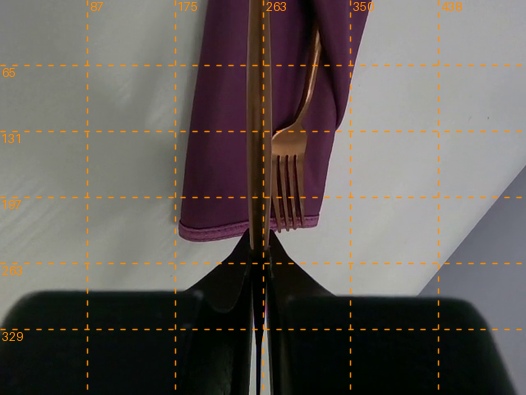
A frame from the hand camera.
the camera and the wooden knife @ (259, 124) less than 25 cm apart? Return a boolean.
True
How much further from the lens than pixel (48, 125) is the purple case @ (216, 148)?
3.1 cm
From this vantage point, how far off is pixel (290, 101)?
16.7 cm
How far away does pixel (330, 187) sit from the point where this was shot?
23.9 cm
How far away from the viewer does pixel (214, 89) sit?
14.1 cm
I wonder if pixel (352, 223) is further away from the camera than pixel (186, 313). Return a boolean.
True
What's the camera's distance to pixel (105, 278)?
16.4 cm
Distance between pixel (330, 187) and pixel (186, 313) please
21.5 cm
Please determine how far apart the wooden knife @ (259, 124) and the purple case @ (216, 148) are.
5.7 cm
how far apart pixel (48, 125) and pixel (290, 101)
10.9 cm
